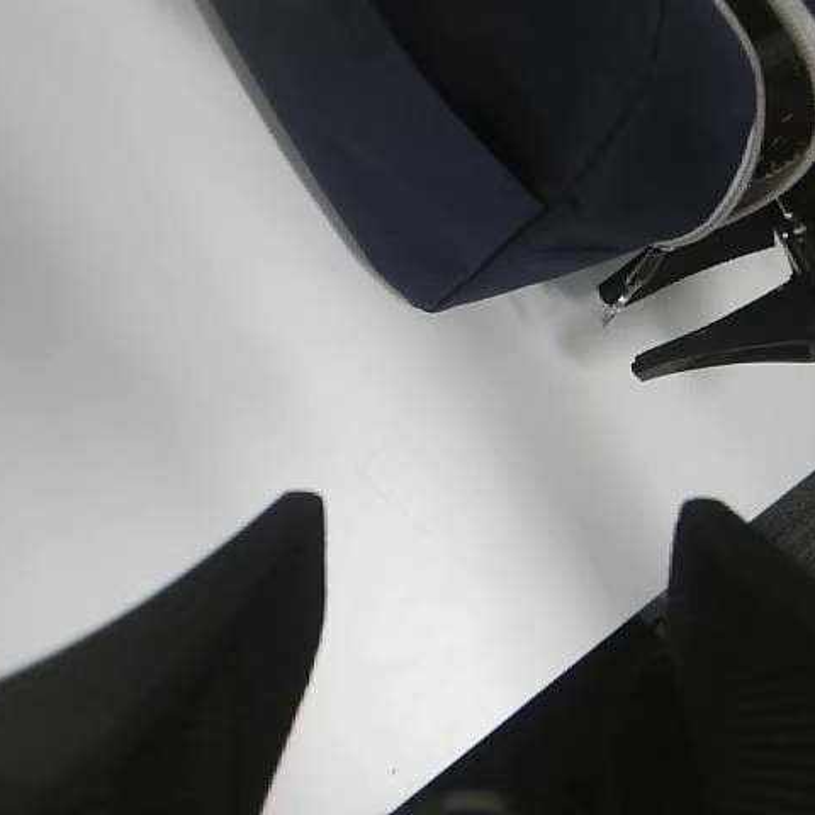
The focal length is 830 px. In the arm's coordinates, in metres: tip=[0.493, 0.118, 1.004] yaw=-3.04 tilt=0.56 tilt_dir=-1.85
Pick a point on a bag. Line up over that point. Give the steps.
Bag: at (500, 145)
Where the gripper would land: (374, 548)
Error right in the picture ≈ 0.022 m
Error up in the picture ≈ 0.121 m
Picture right, in the arm's axes = (cos(yaw), sin(yaw)) = (cos(-3.04), sin(-3.04)) = (-0.995, -0.101)
Picture up, in the arm's axes = (-sin(yaw), cos(yaw)) = (0.101, -0.995)
Move = error right × picture right + error up × picture up = 0.022 × (-0.995, -0.101) + 0.121 × (0.101, -0.995) = (-0.010, -0.123) m
Goal = tip + move = (0.493, 0.118) + (-0.010, -0.123) = (0.483, -0.005) m
Distance to move = √((-0.010)² + (-0.123)²) = 0.123 m
Lined up before moving (within 0.02 m)? 0.123 ≥ 0.02, so no
